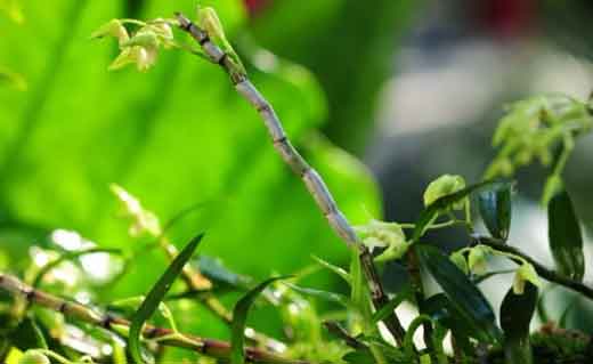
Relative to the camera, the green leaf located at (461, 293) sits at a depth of 52.5 cm.
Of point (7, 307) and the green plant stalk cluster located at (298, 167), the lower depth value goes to the green plant stalk cluster located at (298, 167).
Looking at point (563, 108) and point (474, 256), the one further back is point (563, 108).
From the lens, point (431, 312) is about 53.9 cm away.
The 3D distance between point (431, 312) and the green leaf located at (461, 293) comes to 1.8 cm.
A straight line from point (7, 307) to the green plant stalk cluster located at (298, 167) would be 16.5 cm long.
